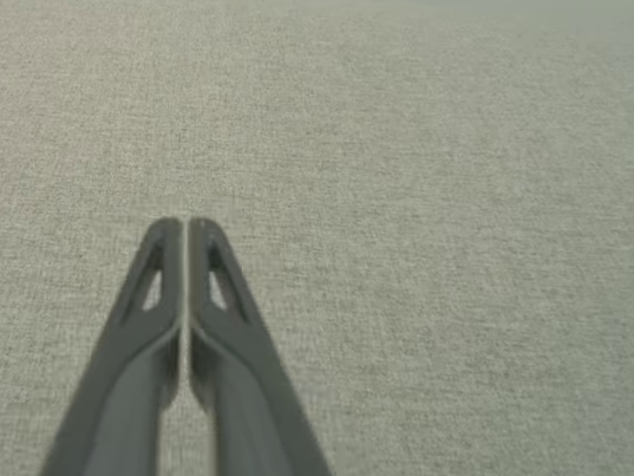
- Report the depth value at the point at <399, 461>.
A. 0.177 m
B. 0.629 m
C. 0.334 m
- A
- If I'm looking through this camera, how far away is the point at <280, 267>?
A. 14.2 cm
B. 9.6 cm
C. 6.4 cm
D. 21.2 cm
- D
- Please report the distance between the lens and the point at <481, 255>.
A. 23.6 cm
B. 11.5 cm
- A
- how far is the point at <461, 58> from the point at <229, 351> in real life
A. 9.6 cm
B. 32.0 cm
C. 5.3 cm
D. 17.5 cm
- B
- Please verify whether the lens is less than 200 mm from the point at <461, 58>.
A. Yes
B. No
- B
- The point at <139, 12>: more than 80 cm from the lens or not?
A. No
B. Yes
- A
